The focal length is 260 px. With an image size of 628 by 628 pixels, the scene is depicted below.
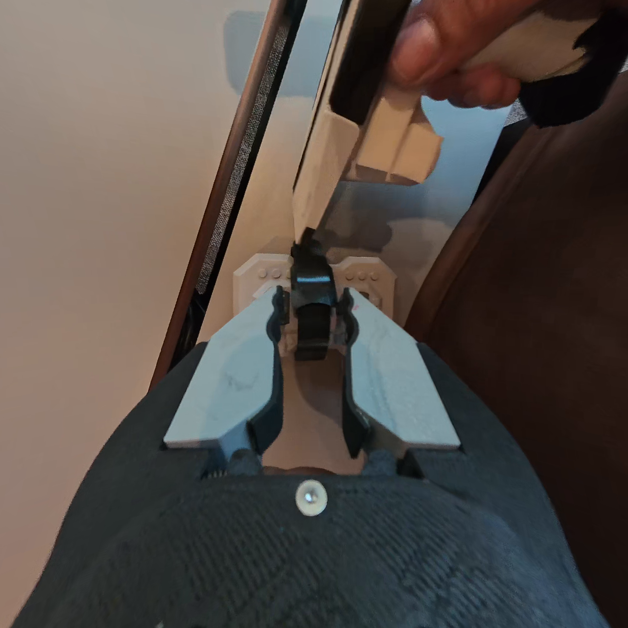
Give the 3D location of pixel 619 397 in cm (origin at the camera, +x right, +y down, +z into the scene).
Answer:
(12.0, 3.3, 10.4)

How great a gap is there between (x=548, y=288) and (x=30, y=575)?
0.396m

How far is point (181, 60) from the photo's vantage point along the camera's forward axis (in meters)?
0.164

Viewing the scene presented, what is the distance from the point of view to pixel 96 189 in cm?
16.8

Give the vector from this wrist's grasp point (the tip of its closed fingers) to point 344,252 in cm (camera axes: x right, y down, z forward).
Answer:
(2.2, -3.0, 3.9)

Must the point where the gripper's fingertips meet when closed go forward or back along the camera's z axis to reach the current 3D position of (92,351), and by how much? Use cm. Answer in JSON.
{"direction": "forward", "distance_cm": 2.9}

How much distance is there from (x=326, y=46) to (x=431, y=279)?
171 mm

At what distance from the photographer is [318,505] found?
51 mm

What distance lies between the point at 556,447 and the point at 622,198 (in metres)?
0.118

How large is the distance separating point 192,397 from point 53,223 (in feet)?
0.593

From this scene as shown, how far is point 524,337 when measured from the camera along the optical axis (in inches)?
5.42

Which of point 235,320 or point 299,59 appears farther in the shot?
point 299,59

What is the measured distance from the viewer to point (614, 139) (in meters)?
0.132

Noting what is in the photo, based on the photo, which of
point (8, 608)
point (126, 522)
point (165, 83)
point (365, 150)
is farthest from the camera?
point (8, 608)

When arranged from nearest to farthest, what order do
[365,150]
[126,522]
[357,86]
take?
[126,522], [357,86], [365,150]

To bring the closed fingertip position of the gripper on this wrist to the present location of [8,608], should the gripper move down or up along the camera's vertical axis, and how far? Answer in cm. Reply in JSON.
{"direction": "down", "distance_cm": 23.6}

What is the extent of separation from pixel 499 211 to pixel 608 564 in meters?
0.178

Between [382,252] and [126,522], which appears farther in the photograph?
[382,252]

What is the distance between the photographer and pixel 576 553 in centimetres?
10.5

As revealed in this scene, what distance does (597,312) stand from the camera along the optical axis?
0.116m

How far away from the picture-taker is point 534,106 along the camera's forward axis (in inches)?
4.92

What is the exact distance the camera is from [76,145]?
0.163m

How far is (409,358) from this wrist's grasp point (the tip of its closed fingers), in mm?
79

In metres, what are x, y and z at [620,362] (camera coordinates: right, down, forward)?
(0.123, 0.020, 0.106)

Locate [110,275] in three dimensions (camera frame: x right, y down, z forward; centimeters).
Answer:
(-13.6, -2.5, 17.6)

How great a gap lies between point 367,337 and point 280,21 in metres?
0.217

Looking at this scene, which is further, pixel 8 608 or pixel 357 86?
pixel 8 608
